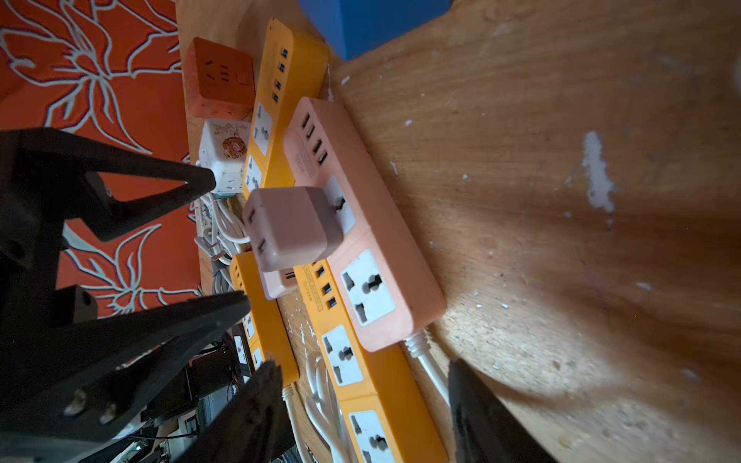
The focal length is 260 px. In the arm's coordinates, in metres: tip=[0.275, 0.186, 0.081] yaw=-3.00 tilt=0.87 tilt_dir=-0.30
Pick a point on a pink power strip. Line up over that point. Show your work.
Pink power strip: pixel (389, 290)
Where the gripper would land: (457, 315)
Error right in the picture ~ -0.023 m
Error up in the picture ~ 0.013 m
Picture right, in the arm's axes = (cos(yaw), sin(yaw)) = (cos(-3.00), sin(-3.00)) = (-0.990, -0.141)
Picture up, in the arm's axes = (-sin(yaw), cos(yaw)) = (0.141, -0.990)
Move = error right * picture right + error up * picture up = -0.023 * (-0.990, -0.141) + 0.013 * (0.141, -0.990) = (0.025, -0.010) m
Target = tip + move = (0.275, 0.186) + (0.025, -0.010) = (0.300, 0.176) m
Length of the move = sqrt(0.025**2 + (-0.010)**2) = 0.027 m
Lined up already (within 0.02 m)? 0.027 >= 0.02, so no
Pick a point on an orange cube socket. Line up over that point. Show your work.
Orange cube socket: pixel (217, 68)
Where the gripper would land: (457, 315)
Error right in the picture ~ -0.264 m
Error up in the picture ~ 0.184 m
Picture right, in the arm's axes = (cos(yaw), sin(yaw)) = (cos(-3.00), sin(-3.00)) = (-0.990, -0.141)
Picture up, in the arm's axes = (-sin(yaw), cos(yaw)) = (0.141, -0.990)
Move = error right * picture right + error up * picture up = -0.264 * (-0.990, -0.141) + 0.184 * (0.141, -0.990) = (0.287, -0.145) m
Target = tip + move = (0.275, 0.186) + (0.287, -0.145) = (0.562, 0.041) m
Length of the move = sqrt(0.287**2 + (-0.145)**2) = 0.322 m
Lined up already (within 0.02 m)? 0.322 >= 0.02, so no
